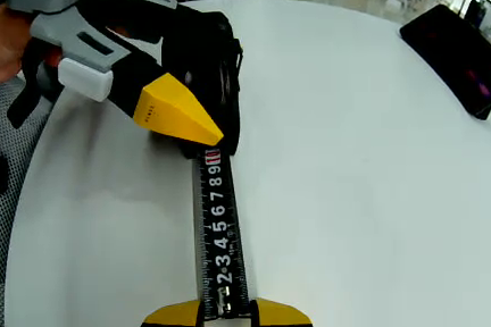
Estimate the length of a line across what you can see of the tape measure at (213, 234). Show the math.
True size ≈ 2.1 cm
Opposite edges: (198, 236), (239, 231)
Apparent size = sqrt((239 - 198)^2 + (236 - 231)^2) = 41 px
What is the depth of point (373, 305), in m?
0.122
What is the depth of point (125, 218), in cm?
15.6
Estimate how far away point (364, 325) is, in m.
0.116
